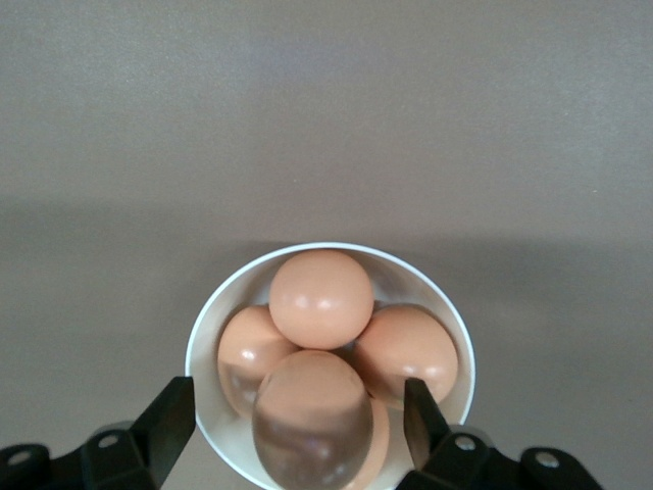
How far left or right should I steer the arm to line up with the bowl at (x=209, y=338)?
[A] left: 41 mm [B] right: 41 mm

A

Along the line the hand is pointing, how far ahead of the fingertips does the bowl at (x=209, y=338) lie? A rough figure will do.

12 mm

